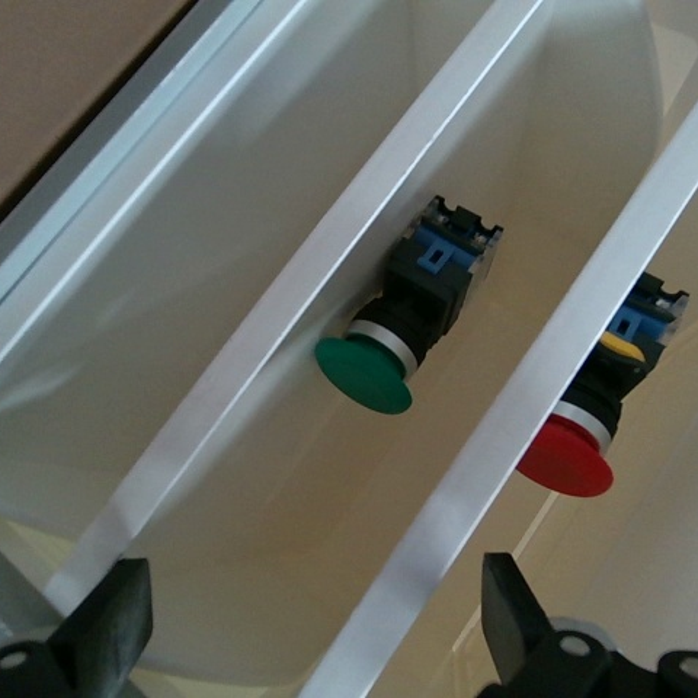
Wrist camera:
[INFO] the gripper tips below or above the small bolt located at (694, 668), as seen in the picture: above
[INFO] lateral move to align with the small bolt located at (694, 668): right 6.9 cm
